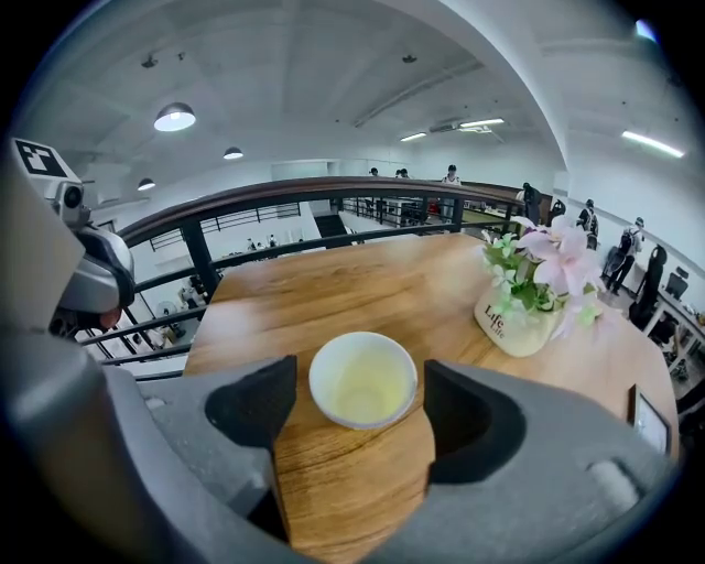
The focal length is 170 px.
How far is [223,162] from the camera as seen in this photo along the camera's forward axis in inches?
144.59

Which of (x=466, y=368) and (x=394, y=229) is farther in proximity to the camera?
(x=394, y=229)

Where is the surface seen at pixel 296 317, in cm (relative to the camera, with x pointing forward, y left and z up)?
(27.2, 10.3, -6.8)

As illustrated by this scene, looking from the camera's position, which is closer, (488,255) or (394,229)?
(488,255)

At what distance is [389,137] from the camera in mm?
5262

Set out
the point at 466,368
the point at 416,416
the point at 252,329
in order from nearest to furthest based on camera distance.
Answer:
the point at 466,368 < the point at 416,416 < the point at 252,329

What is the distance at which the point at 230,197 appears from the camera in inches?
16.23

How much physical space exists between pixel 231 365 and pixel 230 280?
0.911ft

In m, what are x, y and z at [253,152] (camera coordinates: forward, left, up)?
(3.961, 3.204, 3.927)

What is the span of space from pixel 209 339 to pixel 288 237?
13.948ft

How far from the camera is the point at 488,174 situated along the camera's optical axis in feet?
12.308

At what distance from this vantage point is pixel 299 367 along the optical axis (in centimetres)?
19.2

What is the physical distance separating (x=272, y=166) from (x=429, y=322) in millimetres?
6334

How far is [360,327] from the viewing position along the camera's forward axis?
0.254 meters

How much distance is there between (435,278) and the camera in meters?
0.383

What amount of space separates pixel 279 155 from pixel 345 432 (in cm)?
639.6

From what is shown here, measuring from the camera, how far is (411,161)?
17.596ft

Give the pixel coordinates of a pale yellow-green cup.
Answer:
[362,379]
